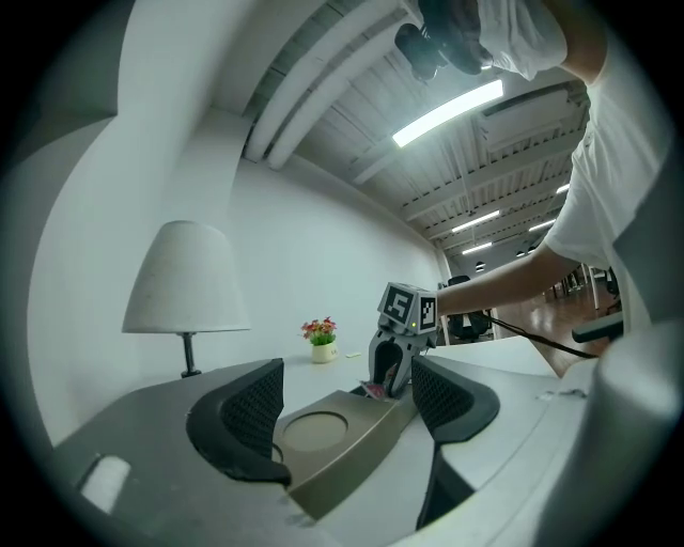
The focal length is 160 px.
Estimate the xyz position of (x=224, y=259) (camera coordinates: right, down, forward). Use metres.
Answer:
(-0.193, -0.026, 0.227)

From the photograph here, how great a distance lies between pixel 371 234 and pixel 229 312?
2.102 meters

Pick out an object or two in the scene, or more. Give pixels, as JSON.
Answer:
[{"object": "box", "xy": [331, 427]}]

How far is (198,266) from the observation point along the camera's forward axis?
0.174 metres

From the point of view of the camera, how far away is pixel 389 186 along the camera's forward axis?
8.094 feet

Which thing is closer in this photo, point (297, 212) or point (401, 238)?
point (297, 212)

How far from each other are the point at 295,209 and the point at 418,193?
2.405 m

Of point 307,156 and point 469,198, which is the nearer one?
point 307,156

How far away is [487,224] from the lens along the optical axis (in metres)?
3.252

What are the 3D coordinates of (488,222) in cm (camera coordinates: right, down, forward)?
(371.9, -134.9, 322.9)

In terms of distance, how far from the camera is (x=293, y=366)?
625mm

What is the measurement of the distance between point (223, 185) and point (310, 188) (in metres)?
0.959

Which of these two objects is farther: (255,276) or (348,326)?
(348,326)

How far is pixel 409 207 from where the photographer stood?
2.944m

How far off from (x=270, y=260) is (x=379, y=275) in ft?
4.384

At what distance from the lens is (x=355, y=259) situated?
5.845ft

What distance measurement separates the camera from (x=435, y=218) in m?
3.408

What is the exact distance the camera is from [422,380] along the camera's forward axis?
7.1 centimetres
